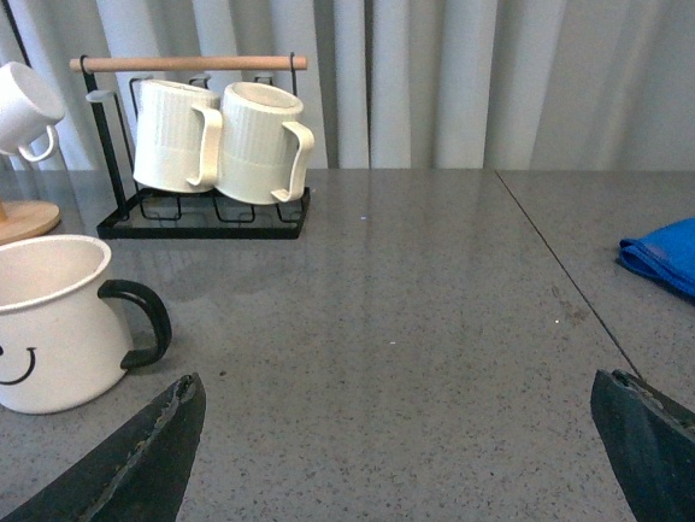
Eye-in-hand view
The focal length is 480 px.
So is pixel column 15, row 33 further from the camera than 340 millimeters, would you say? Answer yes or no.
Yes
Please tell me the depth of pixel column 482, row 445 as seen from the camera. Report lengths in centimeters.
The camera is 27.9 centimeters from pixel column 482, row 445.
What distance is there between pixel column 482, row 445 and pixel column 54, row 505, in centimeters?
Close to 25.8 centimeters.
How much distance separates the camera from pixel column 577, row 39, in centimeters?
Its depth is about 68.6 centimeters.
